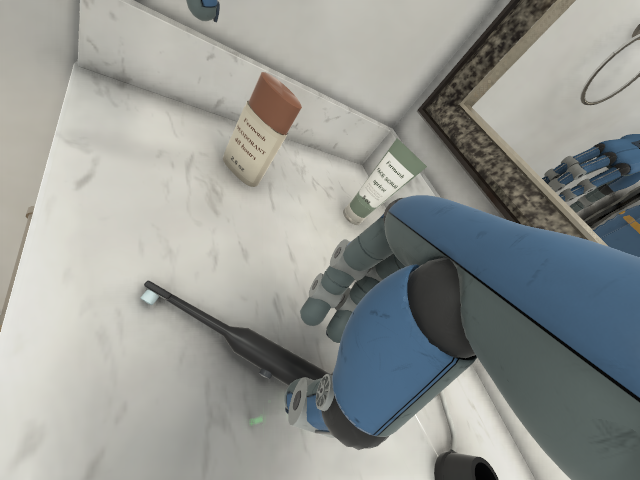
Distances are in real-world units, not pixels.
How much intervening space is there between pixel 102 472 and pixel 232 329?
118mm

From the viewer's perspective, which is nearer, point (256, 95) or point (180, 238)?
point (180, 238)

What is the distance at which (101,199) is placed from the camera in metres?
0.292

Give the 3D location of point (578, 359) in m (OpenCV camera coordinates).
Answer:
(0.055, 0.026, 0.064)

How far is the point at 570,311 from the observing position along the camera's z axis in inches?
2.69

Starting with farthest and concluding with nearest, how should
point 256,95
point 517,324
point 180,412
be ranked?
1. point 256,95
2. point 180,412
3. point 517,324

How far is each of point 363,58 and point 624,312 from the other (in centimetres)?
55.4

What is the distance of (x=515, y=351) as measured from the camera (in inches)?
3.00

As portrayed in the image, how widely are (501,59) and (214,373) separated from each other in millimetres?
586

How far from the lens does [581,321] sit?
2.59 inches

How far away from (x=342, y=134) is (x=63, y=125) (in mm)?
439

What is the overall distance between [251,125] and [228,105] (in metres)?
0.146

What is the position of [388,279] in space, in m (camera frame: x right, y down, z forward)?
(0.029, 0.017, 0.127)

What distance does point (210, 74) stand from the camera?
0.439 metres

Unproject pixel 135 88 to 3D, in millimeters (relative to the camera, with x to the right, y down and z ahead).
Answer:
(-262, -215, 421)

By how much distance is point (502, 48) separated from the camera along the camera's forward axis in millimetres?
464

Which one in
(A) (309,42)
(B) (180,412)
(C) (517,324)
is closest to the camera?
(C) (517,324)

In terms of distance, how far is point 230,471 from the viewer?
219mm

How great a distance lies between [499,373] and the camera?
8.2 centimetres

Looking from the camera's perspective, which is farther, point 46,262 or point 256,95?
point 256,95

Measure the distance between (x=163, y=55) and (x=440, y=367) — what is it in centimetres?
49.0

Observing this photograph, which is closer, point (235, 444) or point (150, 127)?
point (235, 444)

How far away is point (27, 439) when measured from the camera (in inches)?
6.92
